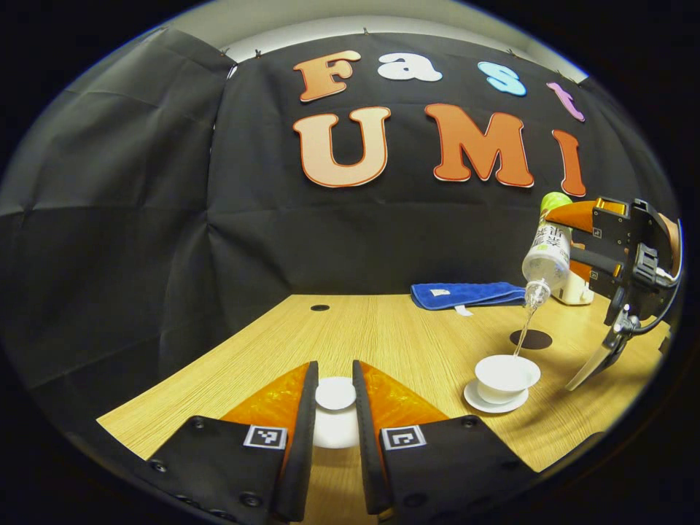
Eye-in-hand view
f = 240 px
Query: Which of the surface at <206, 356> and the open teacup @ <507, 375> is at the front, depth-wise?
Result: the open teacup @ <507, 375>
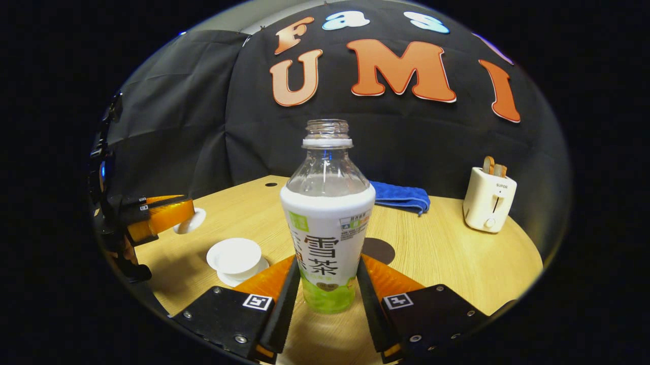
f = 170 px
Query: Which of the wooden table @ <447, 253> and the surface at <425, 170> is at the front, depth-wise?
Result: the wooden table @ <447, 253>
